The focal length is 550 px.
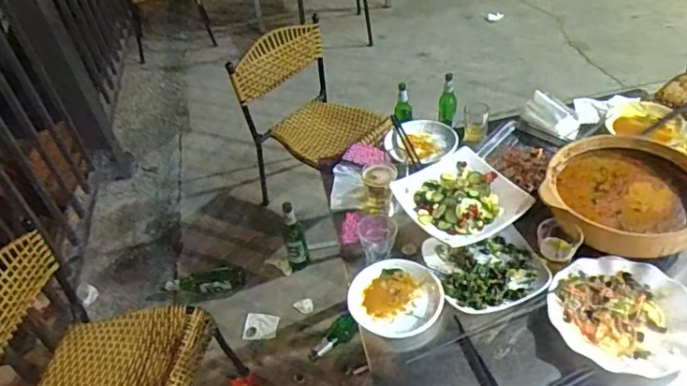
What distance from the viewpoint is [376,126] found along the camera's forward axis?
1.769m

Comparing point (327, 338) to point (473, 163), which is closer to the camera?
point (473, 163)

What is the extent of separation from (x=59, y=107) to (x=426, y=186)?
1359 millimetres

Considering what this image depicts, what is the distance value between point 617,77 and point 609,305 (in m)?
1.861

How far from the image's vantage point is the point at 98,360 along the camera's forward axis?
1236mm

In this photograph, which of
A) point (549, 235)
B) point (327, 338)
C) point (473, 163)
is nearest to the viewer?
point (549, 235)

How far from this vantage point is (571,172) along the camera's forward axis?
1.061 meters

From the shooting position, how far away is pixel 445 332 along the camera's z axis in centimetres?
90.3

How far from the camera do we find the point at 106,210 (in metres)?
1.970

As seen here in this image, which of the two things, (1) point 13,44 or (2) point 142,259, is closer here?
(1) point 13,44

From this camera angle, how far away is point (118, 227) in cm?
195.6

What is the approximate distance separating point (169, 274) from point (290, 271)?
1.339 ft

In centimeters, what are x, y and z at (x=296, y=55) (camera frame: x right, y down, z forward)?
(-15.4, -44.7, 178.4)

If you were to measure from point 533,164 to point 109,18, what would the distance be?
2109 millimetres

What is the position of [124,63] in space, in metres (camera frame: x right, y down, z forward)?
(-1.020, -0.605, 2.556)

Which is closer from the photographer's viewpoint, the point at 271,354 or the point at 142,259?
the point at 271,354

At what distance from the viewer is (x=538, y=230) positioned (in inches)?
38.11

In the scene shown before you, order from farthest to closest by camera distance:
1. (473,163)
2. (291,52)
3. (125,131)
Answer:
1. (125,131)
2. (291,52)
3. (473,163)

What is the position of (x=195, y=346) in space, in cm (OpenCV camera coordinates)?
(-33.6, 34.7, 124.1)

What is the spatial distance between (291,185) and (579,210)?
1152 mm

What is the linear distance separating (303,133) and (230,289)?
1.788 ft

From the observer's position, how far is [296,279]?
1.705 m

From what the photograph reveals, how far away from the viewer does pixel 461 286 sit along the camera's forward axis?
0.948 metres
